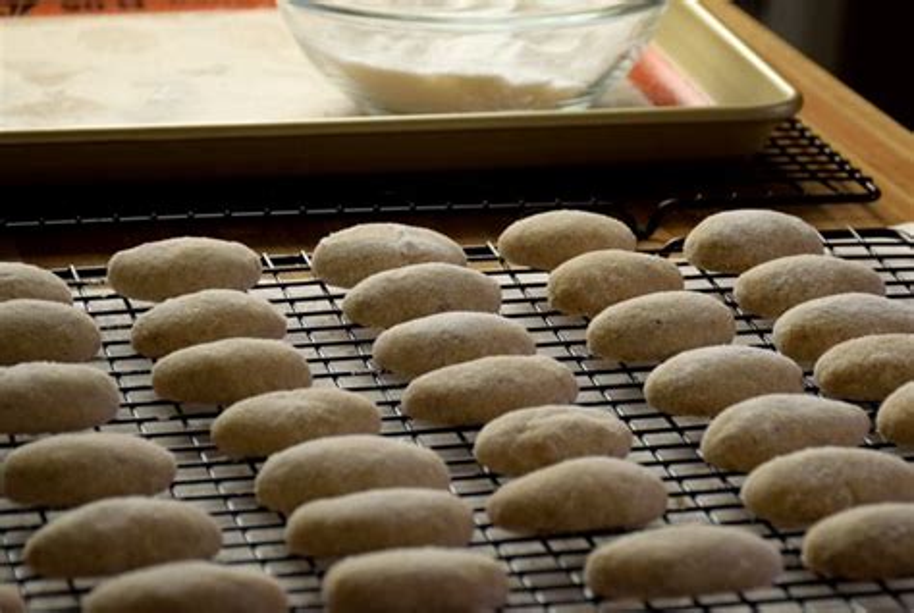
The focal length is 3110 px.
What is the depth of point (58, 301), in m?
1.172
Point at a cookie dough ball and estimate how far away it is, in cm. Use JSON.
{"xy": [122, 536], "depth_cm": 97.7}
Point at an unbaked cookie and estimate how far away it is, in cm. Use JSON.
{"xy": [346, 469], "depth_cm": 102.2}
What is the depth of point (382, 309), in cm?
117.5
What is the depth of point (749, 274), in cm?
121.6
